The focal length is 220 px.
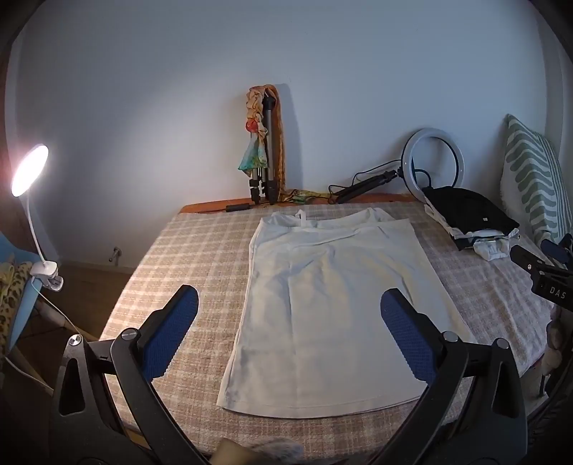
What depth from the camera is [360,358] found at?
8.34 inches

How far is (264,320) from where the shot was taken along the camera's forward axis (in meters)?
0.269

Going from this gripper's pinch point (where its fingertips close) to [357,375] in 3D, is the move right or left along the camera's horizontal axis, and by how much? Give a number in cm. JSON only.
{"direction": "right", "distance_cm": 8.2}

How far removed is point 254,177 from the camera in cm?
52.2

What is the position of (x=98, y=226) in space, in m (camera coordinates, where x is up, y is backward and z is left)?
(-0.012, -0.644, 0.747)

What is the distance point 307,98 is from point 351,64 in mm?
147

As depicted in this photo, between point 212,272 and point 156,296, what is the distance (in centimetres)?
10.7

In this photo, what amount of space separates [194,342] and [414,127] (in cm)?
66.6

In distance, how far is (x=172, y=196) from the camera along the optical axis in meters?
0.590

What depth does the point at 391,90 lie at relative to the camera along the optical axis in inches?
16.98

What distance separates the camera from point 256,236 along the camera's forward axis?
43.2cm

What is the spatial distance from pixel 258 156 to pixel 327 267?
0.299 metres

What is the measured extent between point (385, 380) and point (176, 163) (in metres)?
0.649

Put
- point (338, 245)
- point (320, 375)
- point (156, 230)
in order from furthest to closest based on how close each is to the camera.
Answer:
1. point (156, 230)
2. point (338, 245)
3. point (320, 375)

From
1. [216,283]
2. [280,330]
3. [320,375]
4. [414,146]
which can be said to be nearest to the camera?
[320,375]

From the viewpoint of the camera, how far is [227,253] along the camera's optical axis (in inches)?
15.43

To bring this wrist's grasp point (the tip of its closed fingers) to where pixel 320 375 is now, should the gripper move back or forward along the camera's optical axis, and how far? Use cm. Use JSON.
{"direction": "forward", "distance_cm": 6.9}

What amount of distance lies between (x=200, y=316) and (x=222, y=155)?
40.7cm

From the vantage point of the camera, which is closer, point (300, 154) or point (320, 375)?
point (320, 375)

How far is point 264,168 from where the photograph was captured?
0.515m

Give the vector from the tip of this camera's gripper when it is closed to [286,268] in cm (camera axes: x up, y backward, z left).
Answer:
(-3.9, -22.4, -0.1)

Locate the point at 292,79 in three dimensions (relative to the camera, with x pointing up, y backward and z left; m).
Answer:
(0.341, -0.440, -0.017)

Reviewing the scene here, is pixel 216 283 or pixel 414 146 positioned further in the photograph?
pixel 414 146

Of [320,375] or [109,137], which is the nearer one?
[320,375]

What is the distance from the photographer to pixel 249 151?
0.483m

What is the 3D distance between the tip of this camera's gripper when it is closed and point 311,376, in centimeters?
15.5

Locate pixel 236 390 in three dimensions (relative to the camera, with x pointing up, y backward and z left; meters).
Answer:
(-0.182, -0.185, 0.053)
